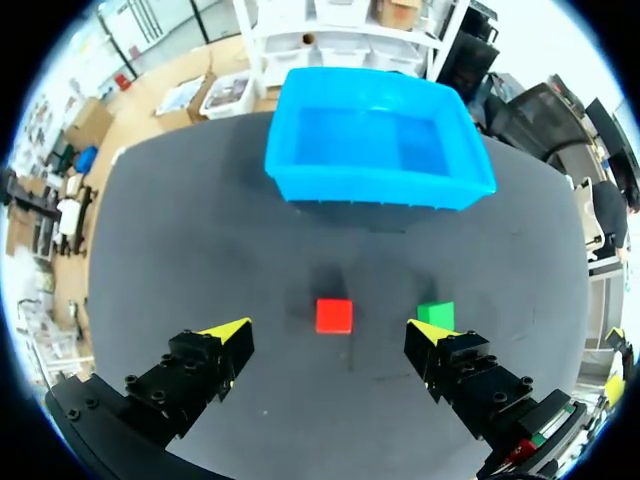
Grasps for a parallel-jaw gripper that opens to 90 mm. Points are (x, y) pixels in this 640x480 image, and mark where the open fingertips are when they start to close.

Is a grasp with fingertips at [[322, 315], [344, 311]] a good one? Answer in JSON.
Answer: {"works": false, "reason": "too_narrow"}

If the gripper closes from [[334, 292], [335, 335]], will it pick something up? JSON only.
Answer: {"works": true}

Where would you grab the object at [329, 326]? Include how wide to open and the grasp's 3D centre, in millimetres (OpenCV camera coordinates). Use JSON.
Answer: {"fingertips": [[307, 313], [359, 312]], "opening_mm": 51, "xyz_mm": [4, 66, 197]}

